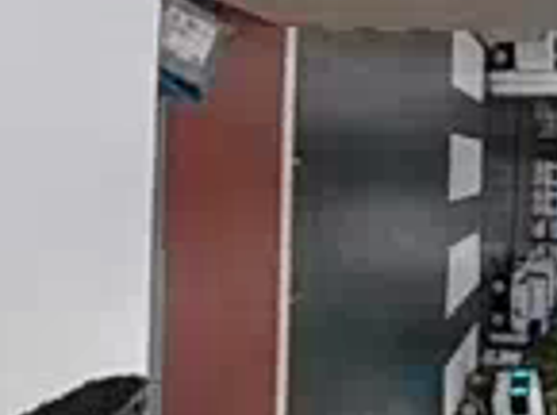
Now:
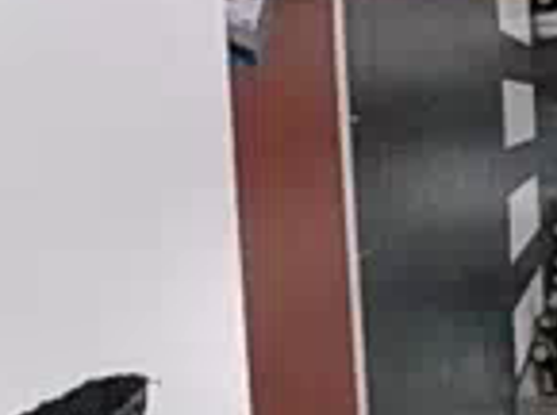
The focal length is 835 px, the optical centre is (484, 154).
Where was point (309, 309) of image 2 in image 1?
[233, 351]
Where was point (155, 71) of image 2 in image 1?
[79, 118]
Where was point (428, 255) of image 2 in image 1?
[361, 304]
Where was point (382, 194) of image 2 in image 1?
[319, 239]
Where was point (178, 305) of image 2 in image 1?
[79, 341]
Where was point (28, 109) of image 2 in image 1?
out of view
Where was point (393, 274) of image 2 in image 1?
[324, 321]
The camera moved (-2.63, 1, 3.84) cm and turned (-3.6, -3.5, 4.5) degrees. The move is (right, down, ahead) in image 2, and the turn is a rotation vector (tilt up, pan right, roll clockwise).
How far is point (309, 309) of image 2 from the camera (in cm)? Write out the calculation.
Match in image 1: (233, 351)
Lens distortion: small
With the camera's turn undone = (233, 351) rotated by (3.6, 3.5, -4.5) degrees = (304, 310)
Shift in x = 304 − 309 = -5 px, too small to triangulate
Estimated depth ≈ 282.9 cm
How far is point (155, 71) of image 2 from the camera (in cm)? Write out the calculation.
Match in image 1: (79, 118)
Lens distortion: small
With the camera's turn undone = (79, 118) rotated by (3.6, 3.5, -4.5) degrees = (135, 96)
Shift in y = 96 − 71 = 25 px
Pixels from centre = 96 − 154 = -58 px
Depth = (focal length × move down − pixels from centre × move ahead) ÷ shift = (835 × 1 − (-58) × 3.84) ÷ 25 = (835 − (-222.72)) ÷ 25 = 1057.72 ÷ 25 = 42.3 cm
